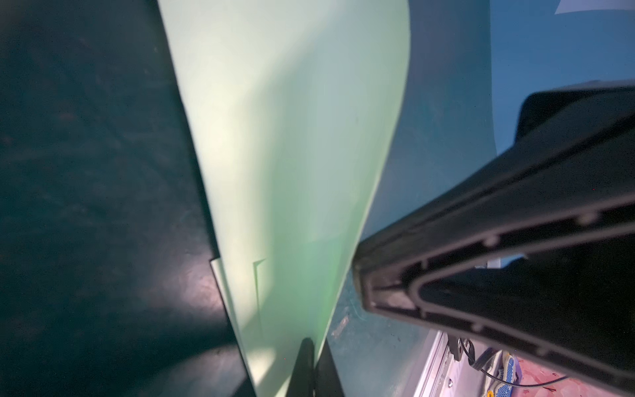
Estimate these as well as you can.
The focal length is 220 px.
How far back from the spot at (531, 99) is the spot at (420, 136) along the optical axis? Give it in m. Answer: Approximately 0.101 metres.
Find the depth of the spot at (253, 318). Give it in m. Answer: Approximately 0.086 metres.
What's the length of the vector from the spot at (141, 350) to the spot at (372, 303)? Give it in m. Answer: Approximately 0.067 metres.
